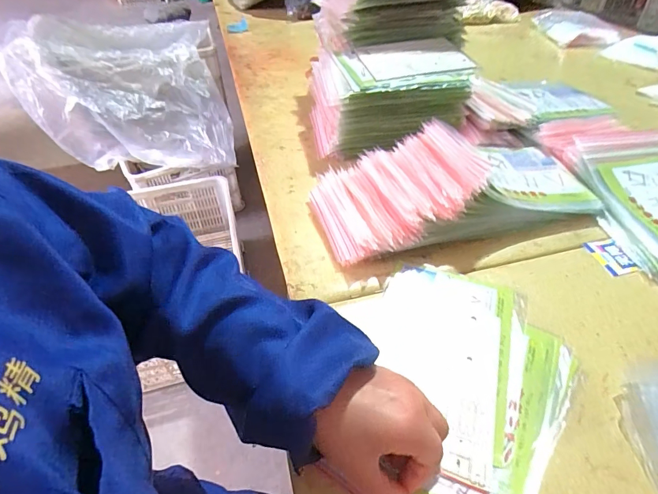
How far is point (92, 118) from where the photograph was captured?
129.4cm

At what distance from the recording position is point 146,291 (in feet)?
0.973

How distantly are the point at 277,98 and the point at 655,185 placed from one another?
0.702 meters

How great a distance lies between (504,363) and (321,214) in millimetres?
302

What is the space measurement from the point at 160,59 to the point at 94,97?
0.248m

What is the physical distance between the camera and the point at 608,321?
0.430 meters

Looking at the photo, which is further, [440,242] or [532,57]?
[532,57]

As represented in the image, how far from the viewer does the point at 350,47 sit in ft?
2.331

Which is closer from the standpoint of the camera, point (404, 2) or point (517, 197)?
point (517, 197)

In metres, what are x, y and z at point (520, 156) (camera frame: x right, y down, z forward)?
(0.308, -0.145, 0.622)

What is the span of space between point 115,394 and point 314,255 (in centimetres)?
30.1

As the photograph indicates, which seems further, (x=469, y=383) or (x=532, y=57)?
(x=532, y=57)

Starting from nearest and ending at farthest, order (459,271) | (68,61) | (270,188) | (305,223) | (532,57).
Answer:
1. (459,271)
2. (305,223)
3. (270,188)
4. (532,57)
5. (68,61)

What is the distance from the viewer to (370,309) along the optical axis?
452 millimetres

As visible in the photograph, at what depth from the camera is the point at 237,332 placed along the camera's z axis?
0.297 metres

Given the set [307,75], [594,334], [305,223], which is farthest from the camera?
[307,75]

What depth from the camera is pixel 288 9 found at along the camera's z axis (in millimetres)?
1226

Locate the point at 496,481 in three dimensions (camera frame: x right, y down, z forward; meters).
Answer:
(0.136, 0.190, 0.315)

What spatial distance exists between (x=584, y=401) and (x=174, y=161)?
1382 mm

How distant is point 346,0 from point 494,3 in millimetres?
825

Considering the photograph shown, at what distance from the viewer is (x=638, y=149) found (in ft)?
1.916

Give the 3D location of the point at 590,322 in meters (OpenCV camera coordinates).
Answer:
(0.289, 0.084, 0.428)

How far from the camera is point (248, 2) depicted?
133.5cm
